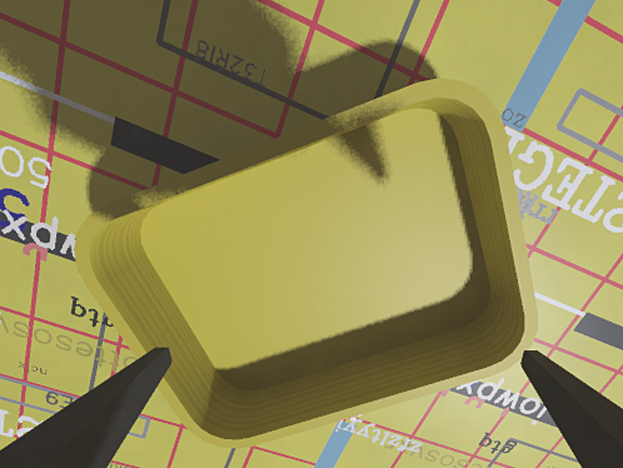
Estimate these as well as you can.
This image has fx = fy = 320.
- farther from viewpoint the spot at (582, 188) vs the spot at (31, 155): The spot at (31, 155)
- measured depth of the tray at (324, 268): 0.164 m
- viewer distance to the spot at (516, 138): 0.141 m
- far object the spot at (388, 149) vs the spot at (106, 335): The spot at (106, 335)
- nearer of the spot at (463, 65) and the spot at (111, 363): The spot at (463, 65)
